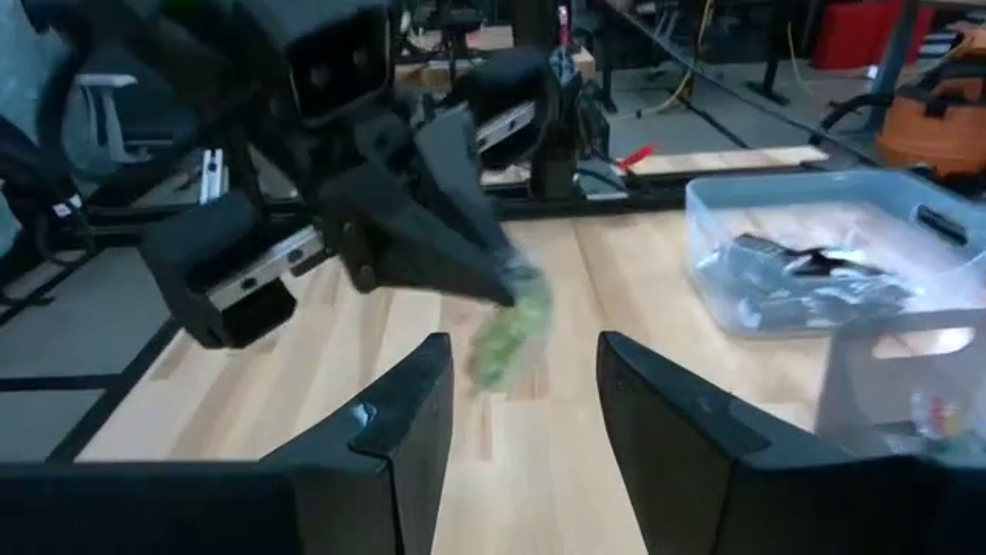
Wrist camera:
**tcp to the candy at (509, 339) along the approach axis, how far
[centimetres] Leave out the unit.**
6.5

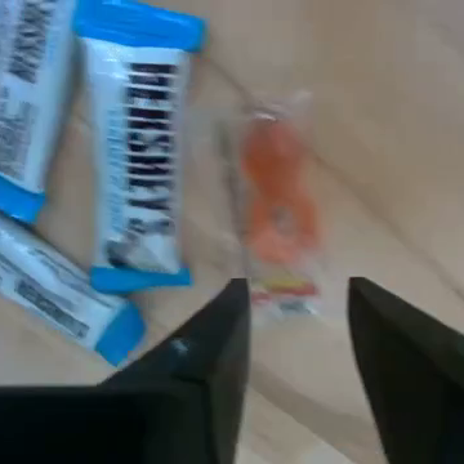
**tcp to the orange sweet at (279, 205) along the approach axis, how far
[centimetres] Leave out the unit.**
3.2

